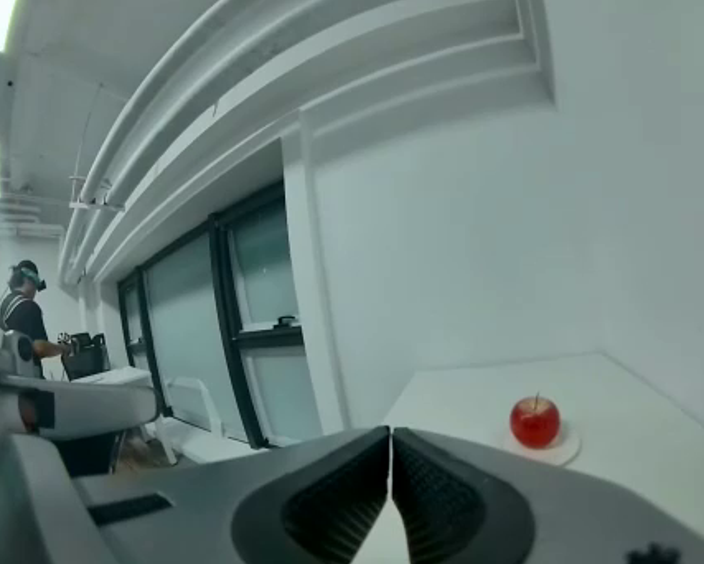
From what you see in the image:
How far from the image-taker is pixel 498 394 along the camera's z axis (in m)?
0.486

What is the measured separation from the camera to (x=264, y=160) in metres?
1.237

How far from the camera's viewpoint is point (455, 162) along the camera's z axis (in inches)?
29.86

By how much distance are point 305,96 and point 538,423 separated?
1467mm

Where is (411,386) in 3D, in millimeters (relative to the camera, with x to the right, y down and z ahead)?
(168, 306, 670)

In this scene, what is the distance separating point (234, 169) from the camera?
1259 millimetres

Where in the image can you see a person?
[25, 315]

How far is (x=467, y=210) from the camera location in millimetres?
740

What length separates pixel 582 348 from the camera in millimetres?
552

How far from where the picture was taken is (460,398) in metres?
0.523

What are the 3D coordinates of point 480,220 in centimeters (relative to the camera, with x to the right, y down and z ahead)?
(40.5, -20.5, 72.1)

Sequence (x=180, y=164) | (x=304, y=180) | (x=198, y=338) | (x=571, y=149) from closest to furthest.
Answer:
(x=571, y=149)
(x=304, y=180)
(x=180, y=164)
(x=198, y=338)

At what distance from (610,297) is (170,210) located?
234.5 cm

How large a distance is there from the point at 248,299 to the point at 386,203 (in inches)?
48.06

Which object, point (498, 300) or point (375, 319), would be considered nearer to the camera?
point (498, 300)

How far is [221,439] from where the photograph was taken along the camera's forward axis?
1744 millimetres

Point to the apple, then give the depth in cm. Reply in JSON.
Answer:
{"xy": [535, 421], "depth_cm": 27.5}

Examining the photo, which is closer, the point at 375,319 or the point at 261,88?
the point at 375,319

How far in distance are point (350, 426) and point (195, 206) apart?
5.440 feet
